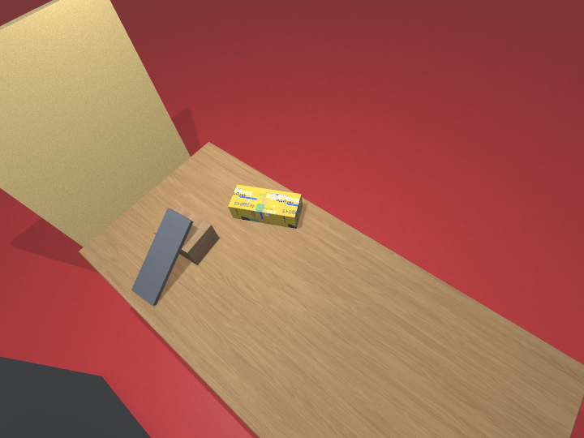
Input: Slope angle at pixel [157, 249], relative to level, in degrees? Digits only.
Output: 29
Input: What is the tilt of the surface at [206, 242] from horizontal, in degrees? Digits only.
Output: 90
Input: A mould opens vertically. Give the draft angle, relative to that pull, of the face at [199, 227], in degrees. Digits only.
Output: 90
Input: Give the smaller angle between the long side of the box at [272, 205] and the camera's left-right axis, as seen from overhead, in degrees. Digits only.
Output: 14
